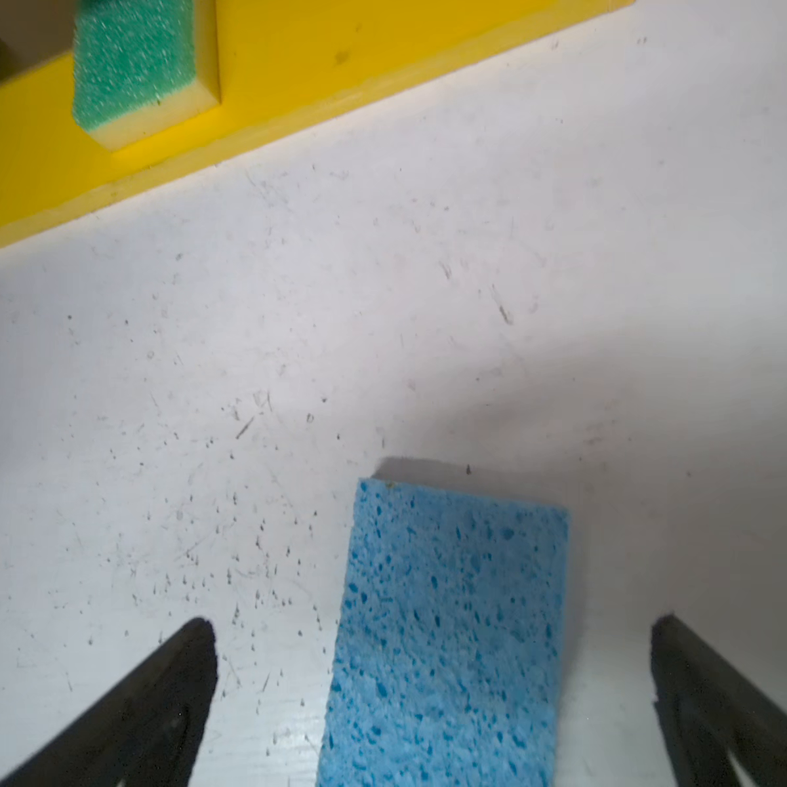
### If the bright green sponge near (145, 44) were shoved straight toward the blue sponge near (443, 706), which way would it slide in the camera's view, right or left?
right

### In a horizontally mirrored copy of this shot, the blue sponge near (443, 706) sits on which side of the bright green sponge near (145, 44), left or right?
left

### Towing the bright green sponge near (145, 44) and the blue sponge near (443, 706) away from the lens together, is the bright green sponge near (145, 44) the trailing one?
no

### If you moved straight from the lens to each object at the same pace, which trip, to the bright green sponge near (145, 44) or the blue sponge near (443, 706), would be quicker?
the blue sponge

